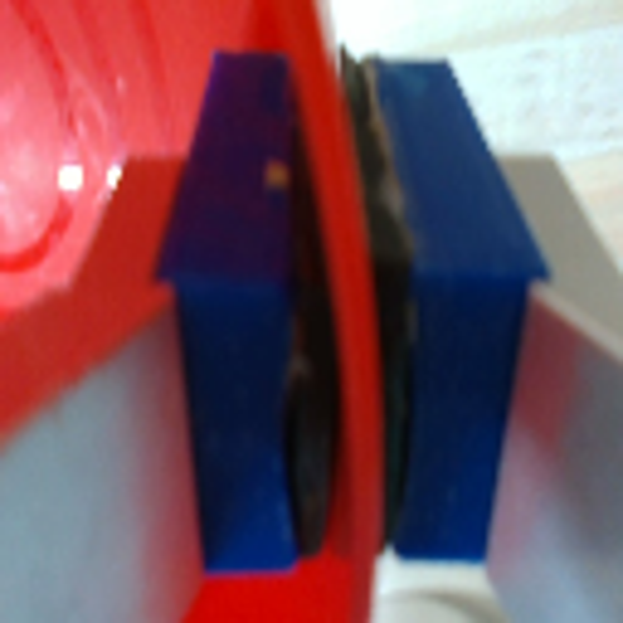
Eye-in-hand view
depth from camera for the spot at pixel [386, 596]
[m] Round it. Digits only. 0.31
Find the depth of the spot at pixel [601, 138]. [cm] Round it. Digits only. 22
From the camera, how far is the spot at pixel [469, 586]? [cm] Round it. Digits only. 30
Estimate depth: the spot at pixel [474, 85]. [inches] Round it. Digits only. 9
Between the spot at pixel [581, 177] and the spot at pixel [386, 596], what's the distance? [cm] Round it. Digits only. 18
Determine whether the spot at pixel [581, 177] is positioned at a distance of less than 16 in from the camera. Yes
